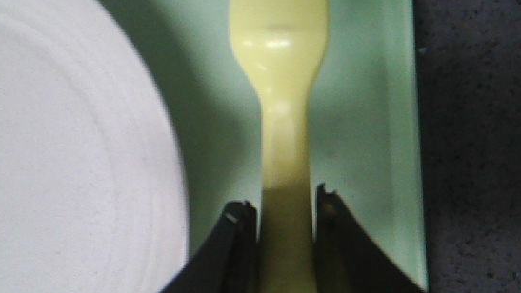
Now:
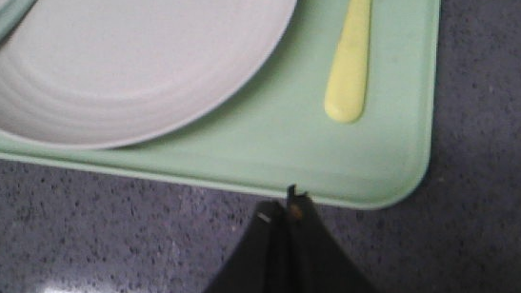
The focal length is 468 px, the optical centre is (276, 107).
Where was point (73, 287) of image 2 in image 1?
out of view
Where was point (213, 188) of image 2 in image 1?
out of view
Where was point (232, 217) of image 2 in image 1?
out of view
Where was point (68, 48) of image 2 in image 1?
out of view
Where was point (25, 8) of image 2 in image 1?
out of view
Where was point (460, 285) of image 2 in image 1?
out of view
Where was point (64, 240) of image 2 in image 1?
out of view
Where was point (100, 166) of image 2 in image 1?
out of view
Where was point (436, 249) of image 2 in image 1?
out of view
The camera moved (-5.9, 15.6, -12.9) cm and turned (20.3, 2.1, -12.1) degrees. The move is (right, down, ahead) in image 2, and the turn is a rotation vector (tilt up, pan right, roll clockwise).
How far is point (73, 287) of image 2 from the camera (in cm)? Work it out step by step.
Same point in image 1: out of view, so can't triangulate
Depth by eye ≈ 24.3 cm
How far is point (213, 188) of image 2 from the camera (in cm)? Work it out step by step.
Same point in image 1: out of view, so can't triangulate
Depth by eye ≈ 25.5 cm
